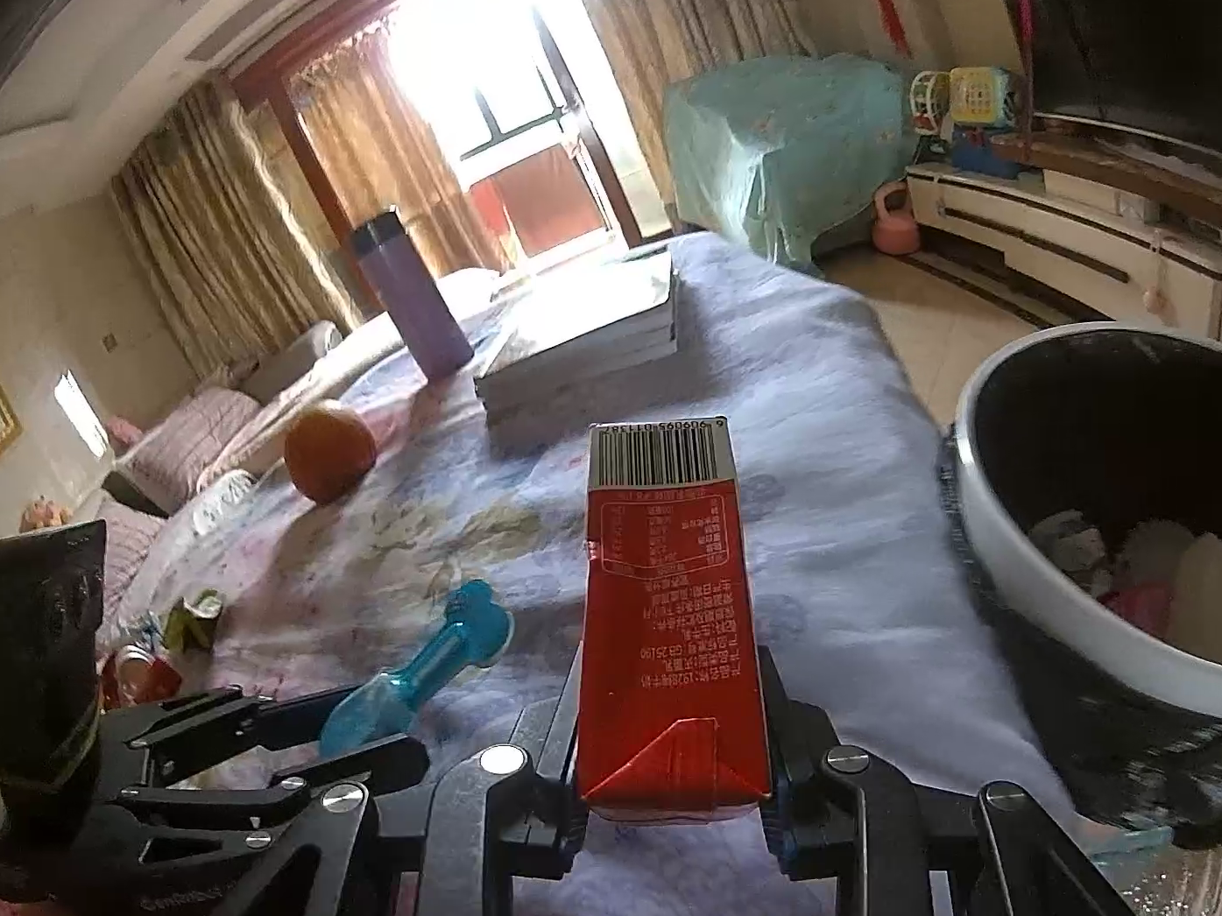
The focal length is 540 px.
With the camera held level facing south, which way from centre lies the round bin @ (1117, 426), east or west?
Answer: west
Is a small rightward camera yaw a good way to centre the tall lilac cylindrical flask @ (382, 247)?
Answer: no
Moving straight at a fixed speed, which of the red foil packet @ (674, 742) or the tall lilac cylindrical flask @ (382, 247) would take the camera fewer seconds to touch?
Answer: the red foil packet
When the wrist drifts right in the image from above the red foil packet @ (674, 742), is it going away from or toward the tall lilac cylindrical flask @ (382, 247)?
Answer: away from
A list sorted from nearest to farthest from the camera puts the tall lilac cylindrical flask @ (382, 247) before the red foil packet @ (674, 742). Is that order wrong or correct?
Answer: wrong
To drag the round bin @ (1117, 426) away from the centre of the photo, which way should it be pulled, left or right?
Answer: right
